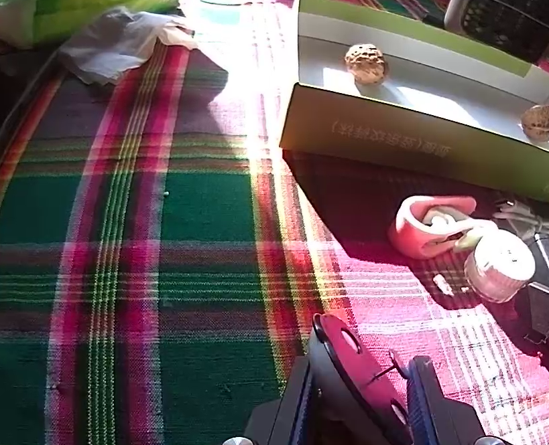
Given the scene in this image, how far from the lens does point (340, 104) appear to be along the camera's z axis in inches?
6.72

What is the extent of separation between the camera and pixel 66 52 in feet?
0.707

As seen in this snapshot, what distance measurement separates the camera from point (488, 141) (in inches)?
7.01

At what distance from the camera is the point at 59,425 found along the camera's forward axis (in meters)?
0.102

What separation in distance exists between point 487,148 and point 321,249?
10.0 cm

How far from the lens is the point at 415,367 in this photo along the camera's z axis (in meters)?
0.100

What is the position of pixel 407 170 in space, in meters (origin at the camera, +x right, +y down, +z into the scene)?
(0.066, -0.027, 0.200)

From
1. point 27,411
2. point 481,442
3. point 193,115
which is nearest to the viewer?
point 481,442

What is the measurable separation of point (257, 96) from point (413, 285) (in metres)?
0.134

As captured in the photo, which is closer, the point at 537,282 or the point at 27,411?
the point at 27,411

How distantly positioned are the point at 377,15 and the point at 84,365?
0.281m

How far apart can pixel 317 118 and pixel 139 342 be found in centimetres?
11.6

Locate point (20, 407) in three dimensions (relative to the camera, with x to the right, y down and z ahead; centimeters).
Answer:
(-8.3, 5.3, 10.2)

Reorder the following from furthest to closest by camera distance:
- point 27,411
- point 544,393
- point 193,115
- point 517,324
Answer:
point 193,115 > point 517,324 > point 544,393 > point 27,411

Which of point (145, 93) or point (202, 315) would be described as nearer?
point (202, 315)

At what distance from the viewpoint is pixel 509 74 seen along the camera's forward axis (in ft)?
0.953

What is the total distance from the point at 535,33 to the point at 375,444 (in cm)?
40.2

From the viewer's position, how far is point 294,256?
0.155 meters

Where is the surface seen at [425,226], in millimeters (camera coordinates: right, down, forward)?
(58, 1, 152)

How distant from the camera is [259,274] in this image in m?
0.148

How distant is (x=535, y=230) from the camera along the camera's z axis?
0.183 meters

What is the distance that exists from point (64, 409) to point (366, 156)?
0.537 feet
